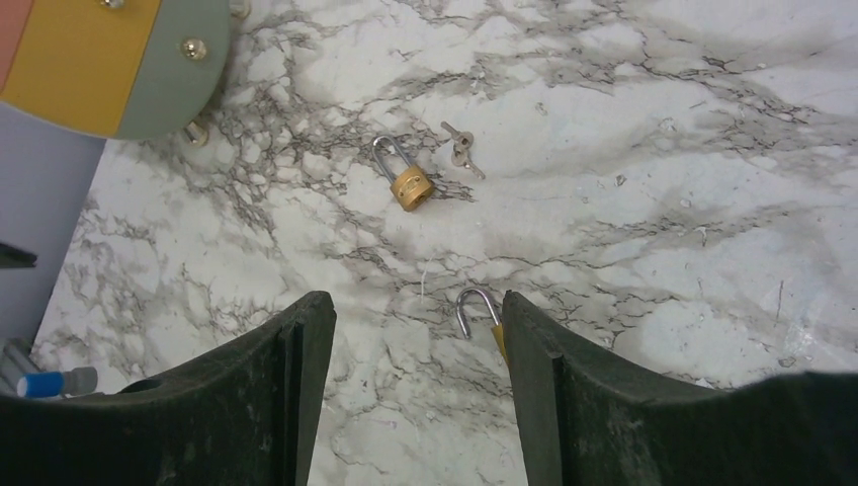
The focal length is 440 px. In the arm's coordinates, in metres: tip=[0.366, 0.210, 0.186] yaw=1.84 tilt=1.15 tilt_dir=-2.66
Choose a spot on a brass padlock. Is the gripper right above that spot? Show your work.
Brass padlock: at (412, 187)
Where the gripper would land: (536, 324)
Gap right in the picture ≈ -0.087 m
Gap up in the picture ≈ 0.108 m
Picture right, in the arm's axes = (cos(yaw), sin(yaw)) = (cos(1.84), sin(1.84)) = (-0.266, 0.964)
Picture up, in the arm's axes = (-sin(yaw), cos(yaw)) = (-0.964, -0.266)
Move = gap right × picture right + gap up × picture up = -0.087 × (-0.266, 0.964) + 0.108 × (-0.964, -0.266) = (-0.081, -0.113) m
Goal = tip + move = (0.366, 0.210) + (-0.081, -0.113) = (0.285, 0.097) m
Distance to move = √((-0.081)² + (-0.113)²) = 0.139 m
Lined up (within 0.02 m)? 0.139 ≥ 0.02, so no
